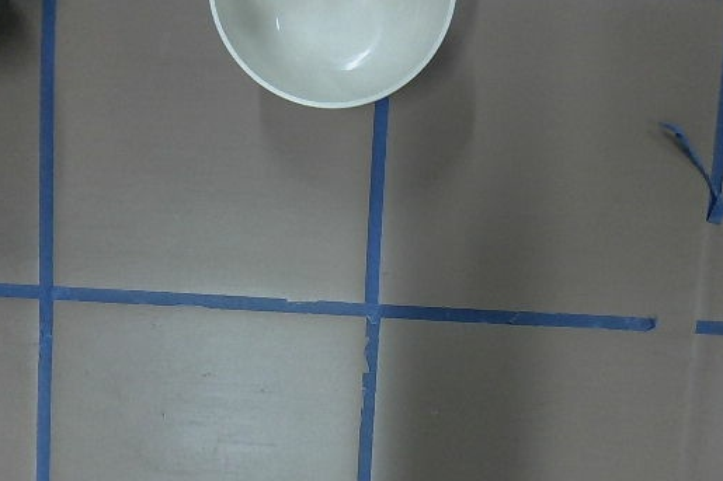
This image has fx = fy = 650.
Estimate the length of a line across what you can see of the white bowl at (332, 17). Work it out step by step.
True span ~ 13.9 cm
Edge pixels: (218, 31), (447, 31)
Span in the image = 447 - 218 = 229 px
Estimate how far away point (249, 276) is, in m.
0.480
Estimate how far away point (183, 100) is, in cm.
47.0
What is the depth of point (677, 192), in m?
0.471
